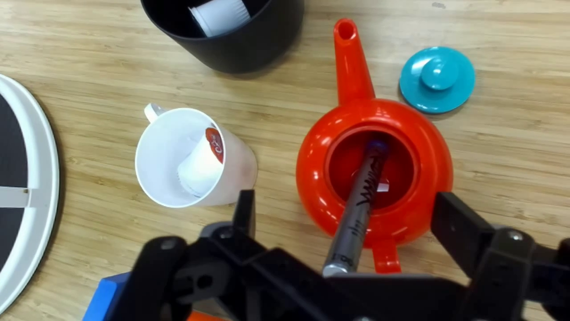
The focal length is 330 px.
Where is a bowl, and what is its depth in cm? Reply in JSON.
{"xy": [249, 53], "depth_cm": 27.0}
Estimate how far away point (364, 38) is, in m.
0.299
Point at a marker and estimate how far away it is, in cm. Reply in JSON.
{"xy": [358, 211], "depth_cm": 17.3}
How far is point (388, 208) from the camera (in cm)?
19.7
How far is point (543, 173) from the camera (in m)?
0.247
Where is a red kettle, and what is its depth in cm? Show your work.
Pixel: (432, 164)
Endpoints: (300, 200), (415, 110)
Span in the image = √((415 - 300)² + (200 - 110)²) = 146 px
True span ≈ 9.2 cm
Depth = focal length × true span / span in the image = 330 × 9.2 / 146 = 20.8 cm
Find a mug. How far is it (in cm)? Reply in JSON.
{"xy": [240, 167], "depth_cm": 25.8}
